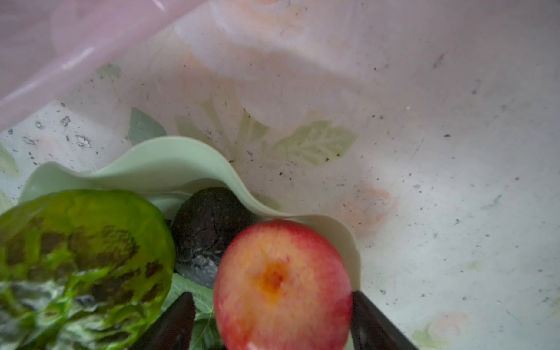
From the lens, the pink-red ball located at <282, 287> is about 7 centimetres away.
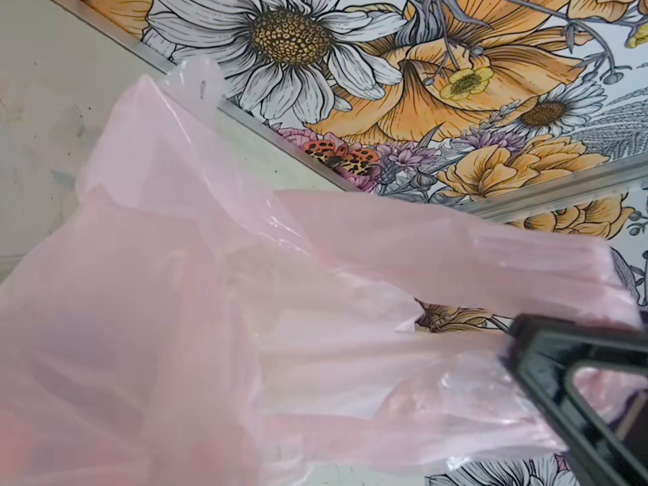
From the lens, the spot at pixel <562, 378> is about 14 centimetres away.
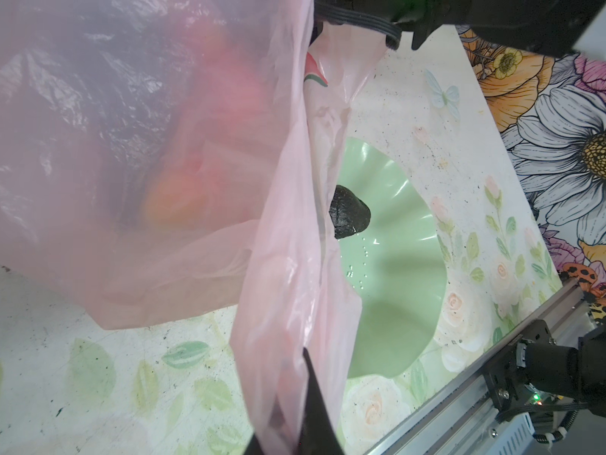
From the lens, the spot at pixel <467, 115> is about 55 centimetres away.
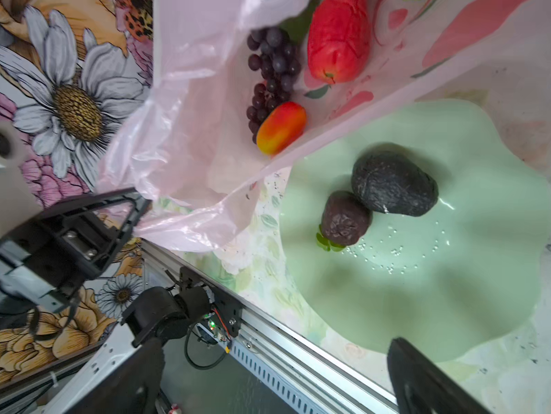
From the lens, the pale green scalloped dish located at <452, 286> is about 22 centimetres away.
